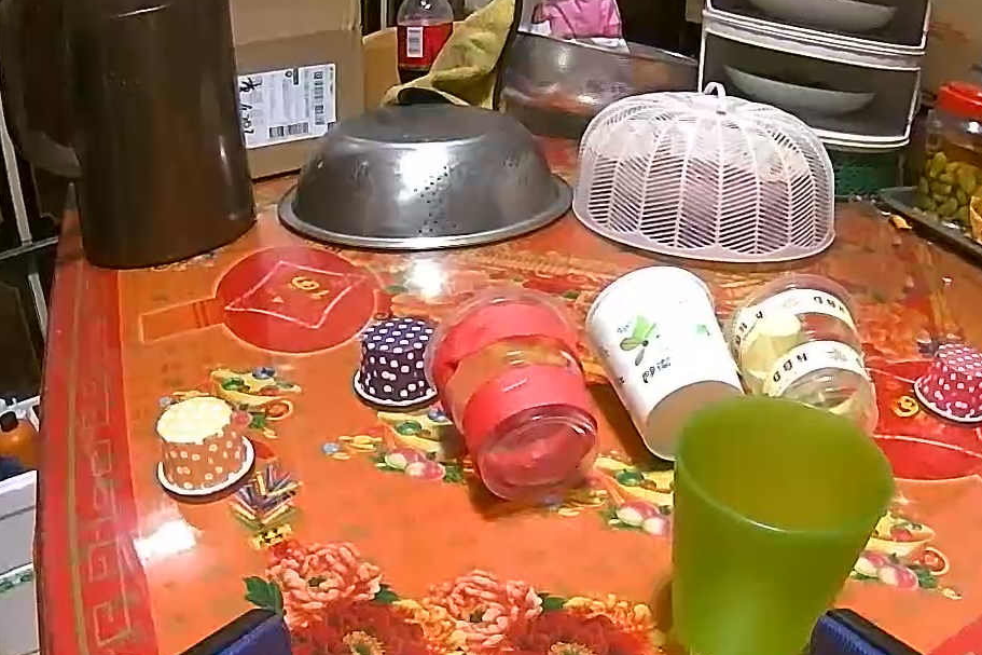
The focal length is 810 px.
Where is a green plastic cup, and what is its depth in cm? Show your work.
Location: (779, 488)
Opposite edges: (672, 525), (863, 547)
Size in the image = √((863 − 672)² + (547 − 525)²) = 192 px
Real size ≈ 6.2 cm
Distance from the camera = focal length × real size / size in the image = 810 × 6.2 / 192 = 26.2 cm
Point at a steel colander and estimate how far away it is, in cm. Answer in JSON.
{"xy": [427, 176], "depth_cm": 59.8}
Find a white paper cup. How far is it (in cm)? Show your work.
Location: (654, 332)
Opposite edges: (616, 385), (719, 329)
Size in the image = √((719 − 616)² + (385 − 329)²) = 117 px
Real size ≈ 5.7 cm
Distance from the camera = focal length × real size / size in the image = 810 × 5.7 / 117 = 39.5 cm
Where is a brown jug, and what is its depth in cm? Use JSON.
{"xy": [115, 44], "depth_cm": 47.6}
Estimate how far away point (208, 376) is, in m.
0.439
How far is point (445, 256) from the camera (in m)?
0.582
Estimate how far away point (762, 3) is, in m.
0.692
